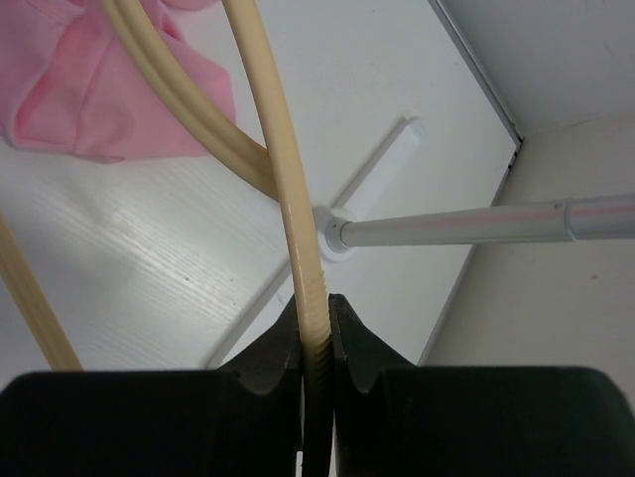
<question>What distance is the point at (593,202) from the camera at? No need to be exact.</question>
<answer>I'd say 19 cm.</answer>
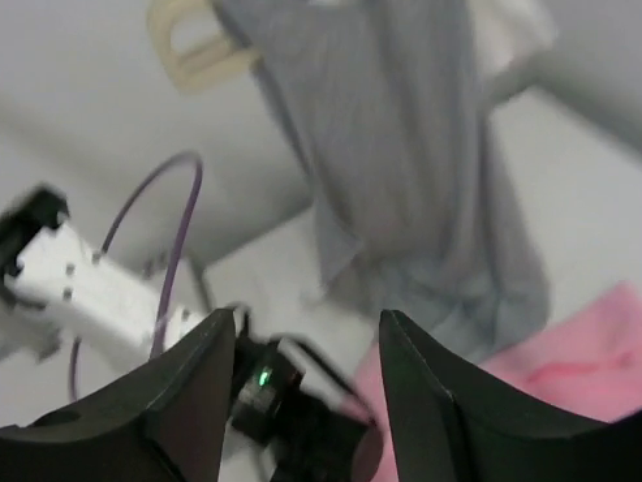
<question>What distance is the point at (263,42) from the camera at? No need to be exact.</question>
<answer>I'd say 43 cm.</answer>
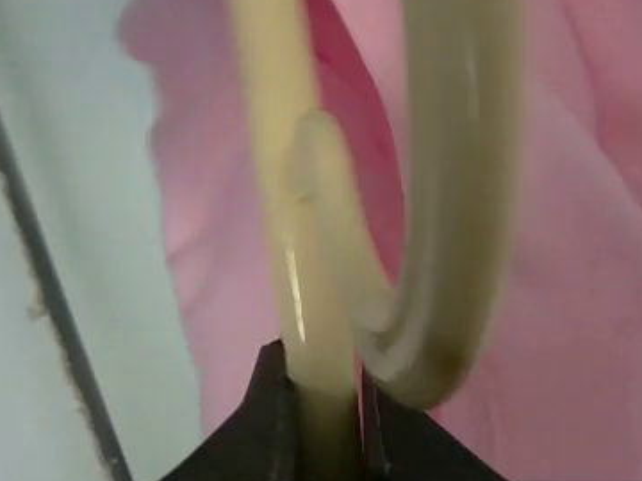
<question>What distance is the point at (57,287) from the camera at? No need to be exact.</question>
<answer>I'd say 43 cm.</answer>
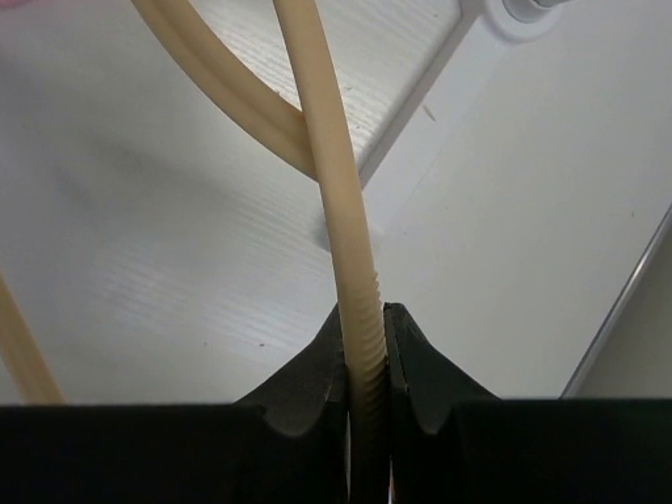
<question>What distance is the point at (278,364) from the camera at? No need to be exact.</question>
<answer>I'd say 34 cm.</answer>
